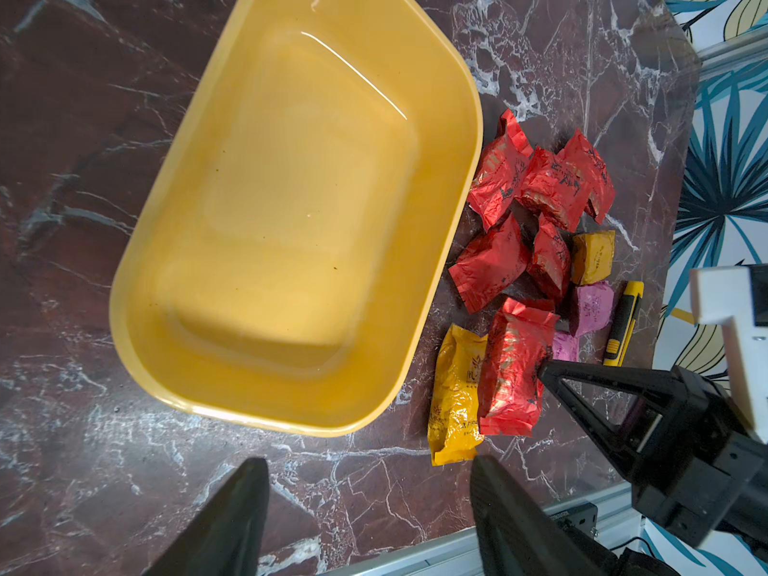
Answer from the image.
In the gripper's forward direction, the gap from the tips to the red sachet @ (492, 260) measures 22 centimeters.
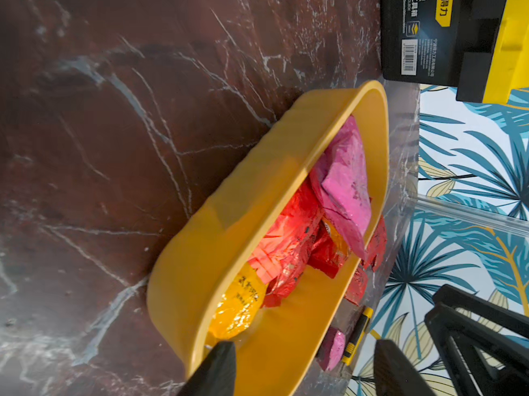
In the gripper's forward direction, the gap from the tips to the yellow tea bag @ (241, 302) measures 6 centimeters.
